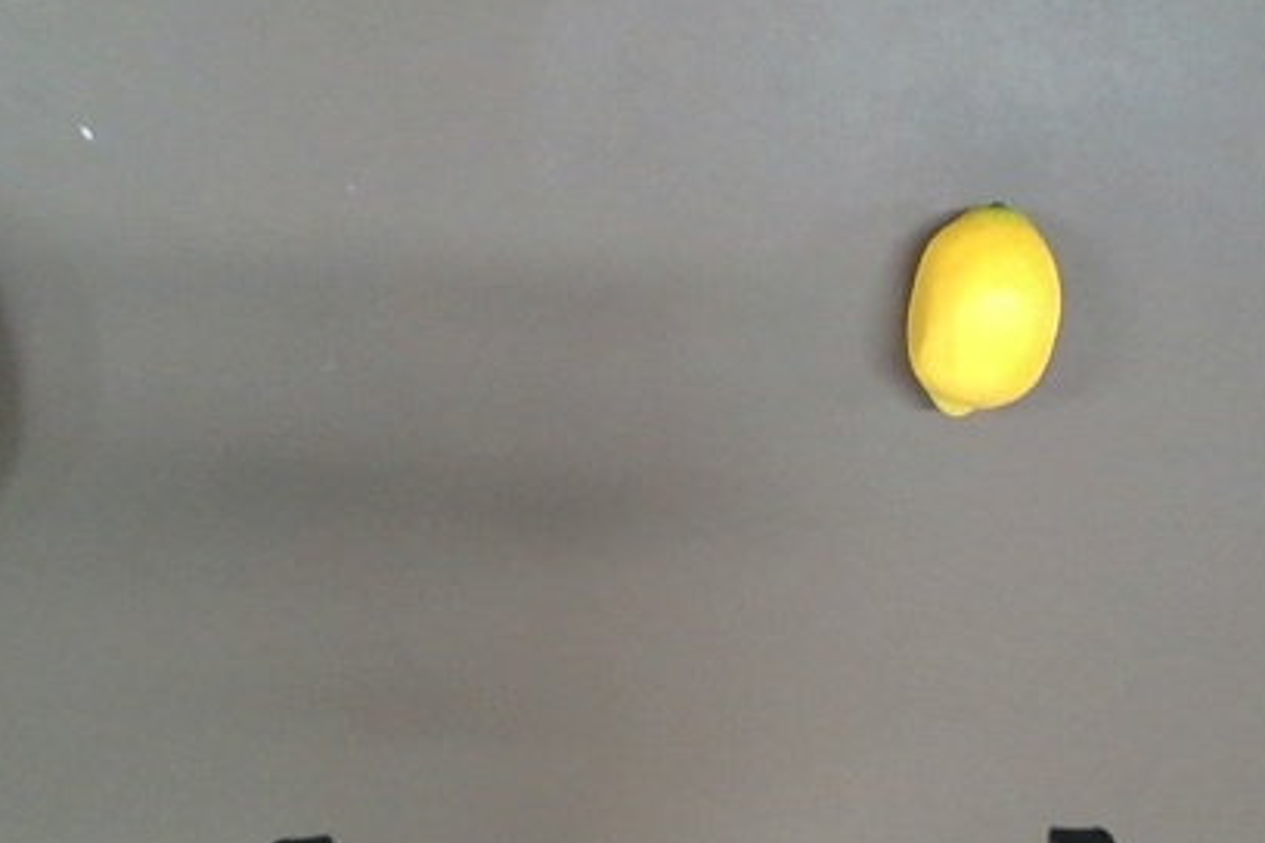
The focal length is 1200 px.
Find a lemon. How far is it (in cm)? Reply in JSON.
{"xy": [984, 326], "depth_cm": 49.5}
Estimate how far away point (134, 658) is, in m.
0.587
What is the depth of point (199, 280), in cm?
54.5
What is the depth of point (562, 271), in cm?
54.5
